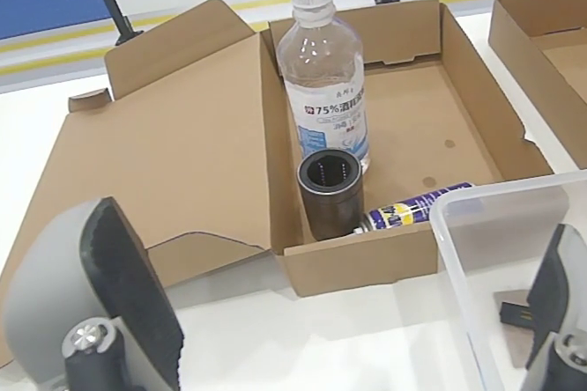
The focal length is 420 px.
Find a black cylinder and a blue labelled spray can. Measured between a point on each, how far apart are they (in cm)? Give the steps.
Black cylinder: at (330, 195), depth ≈ 31.7 cm
Blue labelled spray can: at (409, 210), depth ≈ 33.1 cm
Gap across the image ≈ 6.2 cm
Depth gap = 33.1 − 31.7 = 1.4 cm
Straight-line distance = √(gap across the image² + depth gap²) = √(6.2² + 1.4²) = 6.4 cm
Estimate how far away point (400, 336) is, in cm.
31.6
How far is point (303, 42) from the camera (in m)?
0.309
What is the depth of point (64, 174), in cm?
44.6
